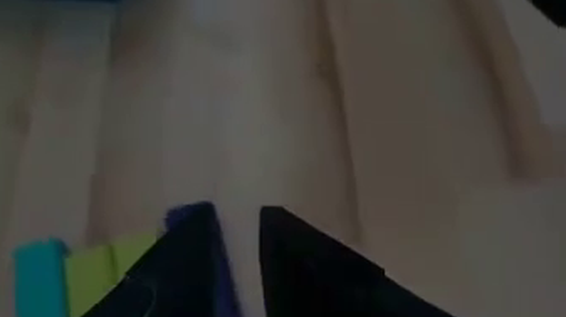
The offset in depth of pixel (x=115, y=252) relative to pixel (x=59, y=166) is -1.5 inches.
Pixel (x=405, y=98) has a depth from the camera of 11.8 inches.
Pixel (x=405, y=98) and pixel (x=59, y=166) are 7.6 inches apart.
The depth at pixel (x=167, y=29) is 13.2 inches.
